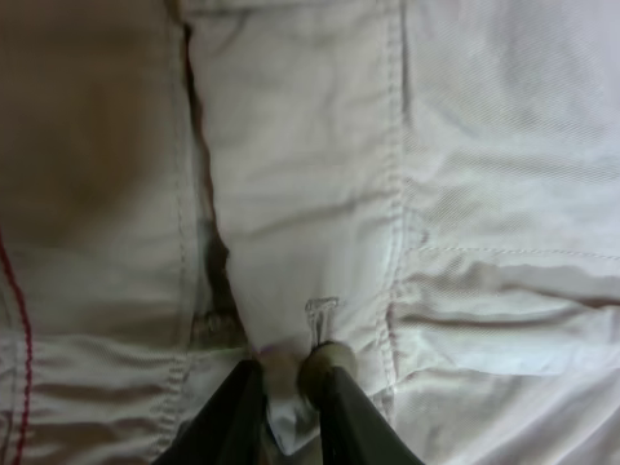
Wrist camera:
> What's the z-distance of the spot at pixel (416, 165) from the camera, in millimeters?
99 mm
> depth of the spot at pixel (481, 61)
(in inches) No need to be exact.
4 in
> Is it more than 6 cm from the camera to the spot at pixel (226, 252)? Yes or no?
yes
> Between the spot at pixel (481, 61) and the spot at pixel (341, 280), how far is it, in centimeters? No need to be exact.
6 cm
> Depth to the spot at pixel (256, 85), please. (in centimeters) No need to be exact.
8 cm
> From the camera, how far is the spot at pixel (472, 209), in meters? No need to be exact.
0.11 m
